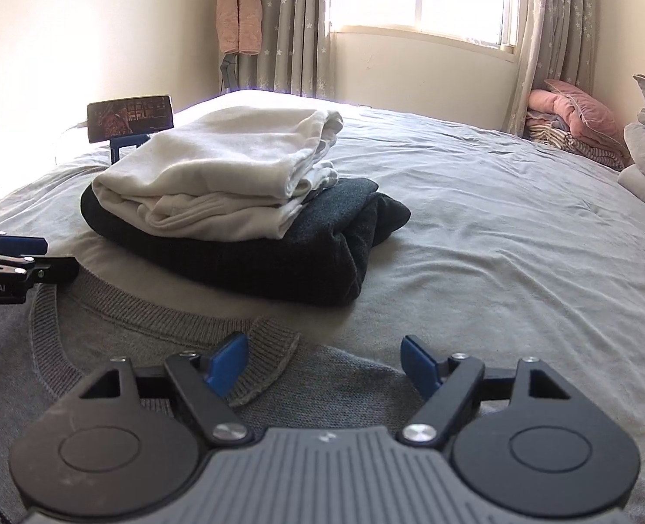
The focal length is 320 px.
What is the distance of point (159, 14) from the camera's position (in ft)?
3.99

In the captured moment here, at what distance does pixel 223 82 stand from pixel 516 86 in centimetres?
201.7

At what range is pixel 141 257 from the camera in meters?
0.23

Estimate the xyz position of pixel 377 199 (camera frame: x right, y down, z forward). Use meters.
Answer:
(0.046, -0.053, 0.265)

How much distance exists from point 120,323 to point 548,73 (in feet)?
8.12

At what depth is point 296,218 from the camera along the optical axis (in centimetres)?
20.1

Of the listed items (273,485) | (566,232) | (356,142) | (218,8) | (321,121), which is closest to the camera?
(273,485)

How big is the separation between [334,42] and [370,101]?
48.9cm

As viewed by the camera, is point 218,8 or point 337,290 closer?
point 337,290

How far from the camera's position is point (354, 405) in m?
0.15

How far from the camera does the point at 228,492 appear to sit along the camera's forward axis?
0.04 m

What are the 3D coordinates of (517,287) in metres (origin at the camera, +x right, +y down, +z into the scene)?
(0.163, 0.022, 0.234)

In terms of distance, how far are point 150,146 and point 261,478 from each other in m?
0.28

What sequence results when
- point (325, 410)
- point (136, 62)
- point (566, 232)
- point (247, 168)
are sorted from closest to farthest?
point (325, 410), point (247, 168), point (566, 232), point (136, 62)

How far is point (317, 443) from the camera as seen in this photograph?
0.05 m

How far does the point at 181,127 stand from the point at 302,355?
0.24 meters

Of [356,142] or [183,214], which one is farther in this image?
[356,142]

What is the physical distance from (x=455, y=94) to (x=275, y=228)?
2.19 metres

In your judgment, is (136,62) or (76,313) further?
(136,62)

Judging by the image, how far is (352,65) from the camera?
187.7cm

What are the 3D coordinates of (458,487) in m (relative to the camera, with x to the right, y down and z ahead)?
(0.023, 0.038, 0.041)

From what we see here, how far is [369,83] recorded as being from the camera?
1.93 meters

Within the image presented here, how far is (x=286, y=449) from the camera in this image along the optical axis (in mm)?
53
